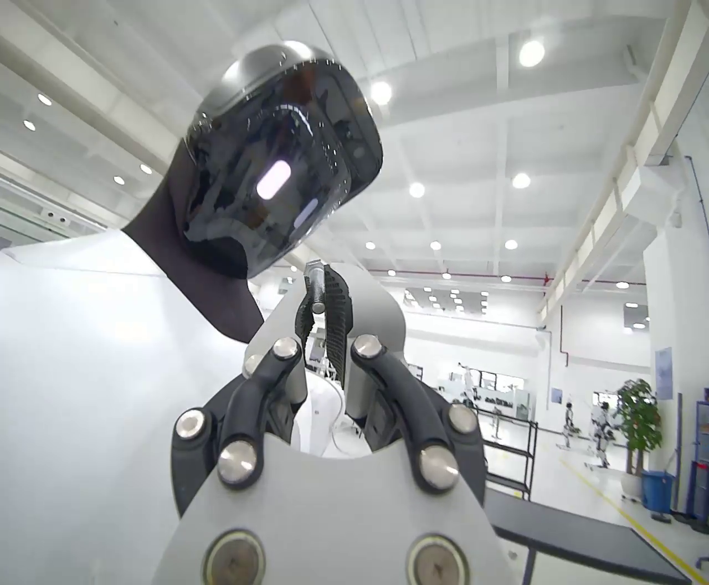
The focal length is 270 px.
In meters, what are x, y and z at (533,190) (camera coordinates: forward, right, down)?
(5.044, 3.777, -1.829)

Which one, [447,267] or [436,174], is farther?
[447,267]

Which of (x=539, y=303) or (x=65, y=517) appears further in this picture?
(x=539, y=303)

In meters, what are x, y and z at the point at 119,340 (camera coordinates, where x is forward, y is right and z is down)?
(0.155, -0.130, 0.034)

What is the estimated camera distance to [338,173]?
283 mm

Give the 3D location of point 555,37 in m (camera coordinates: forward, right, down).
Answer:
(2.941, 2.669, -3.043)

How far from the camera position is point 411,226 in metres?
6.607

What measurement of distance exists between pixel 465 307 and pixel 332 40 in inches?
272.79

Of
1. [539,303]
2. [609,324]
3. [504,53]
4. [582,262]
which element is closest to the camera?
[504,53]

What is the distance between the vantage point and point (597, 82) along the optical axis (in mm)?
3274

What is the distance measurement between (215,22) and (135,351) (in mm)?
4551

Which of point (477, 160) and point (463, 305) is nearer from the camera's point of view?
point (477, 160)

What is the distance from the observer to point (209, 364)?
18.5 cm

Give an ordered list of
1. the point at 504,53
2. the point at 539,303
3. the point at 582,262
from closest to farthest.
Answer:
the point at 504,53
the point at 582,262
the point at 539,303

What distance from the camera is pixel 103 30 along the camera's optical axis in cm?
307.7

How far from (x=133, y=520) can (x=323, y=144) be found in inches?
11.62

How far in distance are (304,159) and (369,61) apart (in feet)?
14.188

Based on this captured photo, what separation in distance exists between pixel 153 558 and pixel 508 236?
24.847 feet

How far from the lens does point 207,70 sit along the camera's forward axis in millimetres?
3671

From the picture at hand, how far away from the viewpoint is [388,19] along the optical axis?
2971 mm

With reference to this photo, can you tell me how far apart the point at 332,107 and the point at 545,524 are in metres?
1.230

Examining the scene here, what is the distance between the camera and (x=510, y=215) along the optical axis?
572.6cm

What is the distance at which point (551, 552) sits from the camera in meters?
0.621
